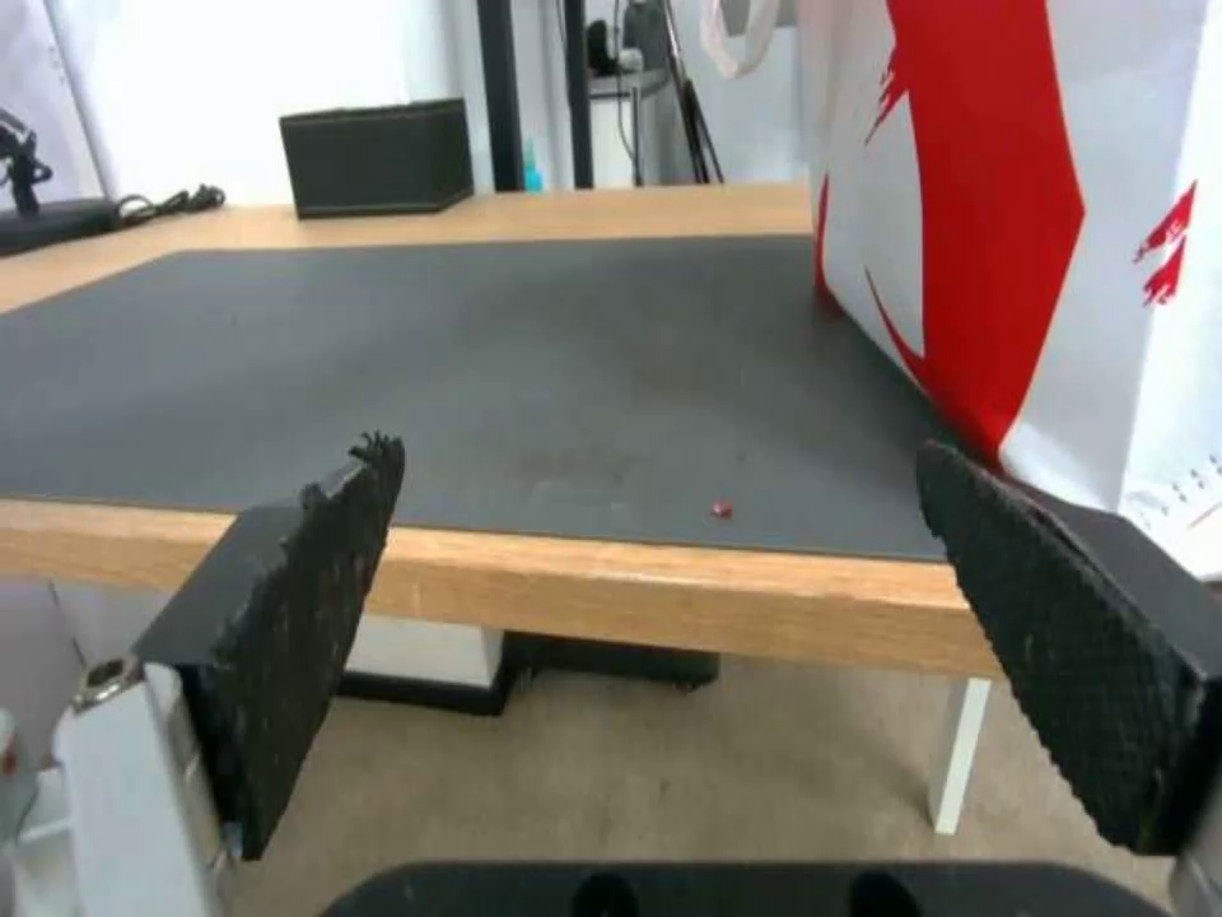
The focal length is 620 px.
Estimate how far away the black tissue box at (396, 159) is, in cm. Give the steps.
Real size ≈ 22.8 cm
Opposite edges: (289, 169), (469, 153)
Size in the image = sqrt((469 - 289)^2 + (169 - 153)^2) = 181 px
Depth = focal length * real size / size in the image = 620 * 22.8 / 181 = 78.1 cm
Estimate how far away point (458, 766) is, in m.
1.156
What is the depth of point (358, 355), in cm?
42.1
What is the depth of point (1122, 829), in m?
0.077
